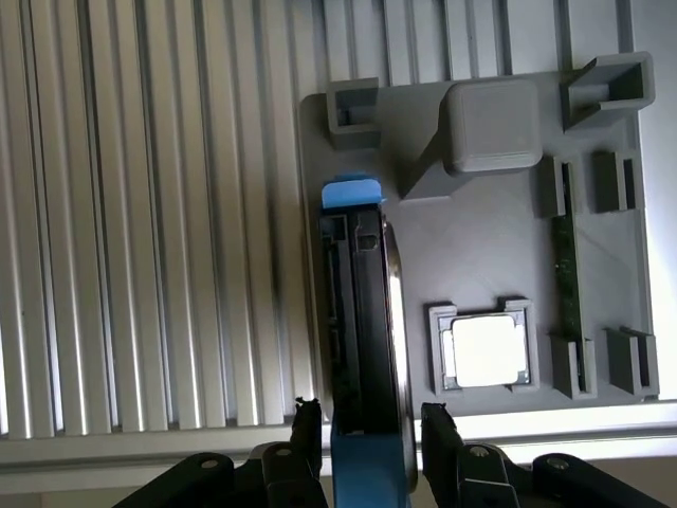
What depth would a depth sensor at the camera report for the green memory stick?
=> 250 mm.
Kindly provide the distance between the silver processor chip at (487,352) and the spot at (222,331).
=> 172 mm.
